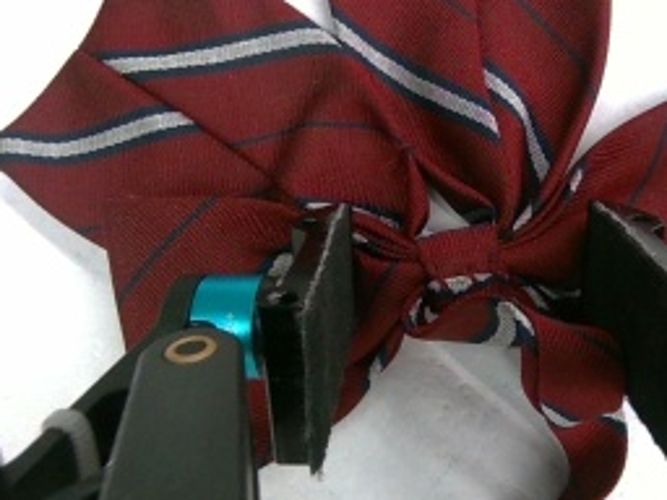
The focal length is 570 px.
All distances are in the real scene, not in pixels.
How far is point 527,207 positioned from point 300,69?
4.9cm

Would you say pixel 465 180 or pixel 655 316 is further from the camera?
pixel 465 180

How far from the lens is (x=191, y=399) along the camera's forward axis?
0.06 m

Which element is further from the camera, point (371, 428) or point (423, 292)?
point (371, 428)

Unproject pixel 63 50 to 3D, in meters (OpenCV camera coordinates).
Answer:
(-0.059, -0.044, 0.132)

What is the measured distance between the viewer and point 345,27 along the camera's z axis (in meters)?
0.12

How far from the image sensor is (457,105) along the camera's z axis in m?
0.10

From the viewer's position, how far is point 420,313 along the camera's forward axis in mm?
98

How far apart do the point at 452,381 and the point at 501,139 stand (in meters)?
0.05

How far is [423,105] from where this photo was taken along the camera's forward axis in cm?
9.9

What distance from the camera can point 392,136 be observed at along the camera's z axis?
3.75 inches

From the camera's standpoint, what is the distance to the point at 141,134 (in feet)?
0.39

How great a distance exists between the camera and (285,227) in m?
0.10

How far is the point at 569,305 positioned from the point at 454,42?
5.7 cm

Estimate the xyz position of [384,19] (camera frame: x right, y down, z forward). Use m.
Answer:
(0.011, -0.049, 0.117)

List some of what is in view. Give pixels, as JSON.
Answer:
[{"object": "striped bow tie", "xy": [433, 149]}]

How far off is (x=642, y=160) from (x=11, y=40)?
13.5 cm

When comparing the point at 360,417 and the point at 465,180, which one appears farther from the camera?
the point at 360,417
